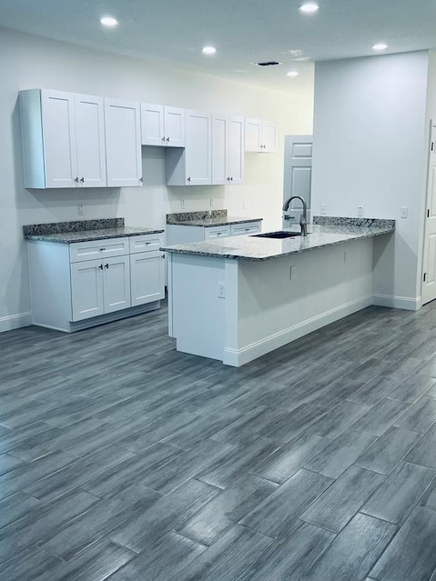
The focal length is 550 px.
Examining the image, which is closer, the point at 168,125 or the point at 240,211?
the point at 168,125

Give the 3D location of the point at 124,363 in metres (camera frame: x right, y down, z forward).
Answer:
(-0.75, 0.58, 4.47)

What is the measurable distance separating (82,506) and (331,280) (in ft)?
11.9

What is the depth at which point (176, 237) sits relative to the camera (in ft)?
22.9

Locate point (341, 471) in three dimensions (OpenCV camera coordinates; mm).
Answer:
(632, 921, 2851)

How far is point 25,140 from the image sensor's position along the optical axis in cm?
527

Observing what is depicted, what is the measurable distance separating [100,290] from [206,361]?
60.8 inches

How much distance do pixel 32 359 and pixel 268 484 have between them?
2.57 metres

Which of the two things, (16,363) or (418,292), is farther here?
(418,292)

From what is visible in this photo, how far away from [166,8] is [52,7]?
0.89 meters

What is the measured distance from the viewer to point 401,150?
5.88m

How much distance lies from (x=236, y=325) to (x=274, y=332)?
1.91 feet

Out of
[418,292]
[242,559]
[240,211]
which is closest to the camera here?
[242,559]

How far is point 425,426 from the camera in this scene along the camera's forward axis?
333 centimetres

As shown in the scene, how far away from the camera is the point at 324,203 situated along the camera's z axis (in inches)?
257

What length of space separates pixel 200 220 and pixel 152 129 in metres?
1.57

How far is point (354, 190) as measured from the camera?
6.29m

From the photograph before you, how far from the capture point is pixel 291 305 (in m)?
4.95

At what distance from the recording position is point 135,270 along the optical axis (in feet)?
19.1

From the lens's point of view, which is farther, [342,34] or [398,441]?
[342,34]

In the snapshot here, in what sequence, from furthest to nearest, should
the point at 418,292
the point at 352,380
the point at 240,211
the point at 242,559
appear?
the point at 240,211
the point at 418,292
the point at 352,380
the point at 242,559

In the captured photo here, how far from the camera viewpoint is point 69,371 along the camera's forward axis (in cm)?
429

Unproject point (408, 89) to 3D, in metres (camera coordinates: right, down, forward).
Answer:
(2.01, -2.13, 5.74)
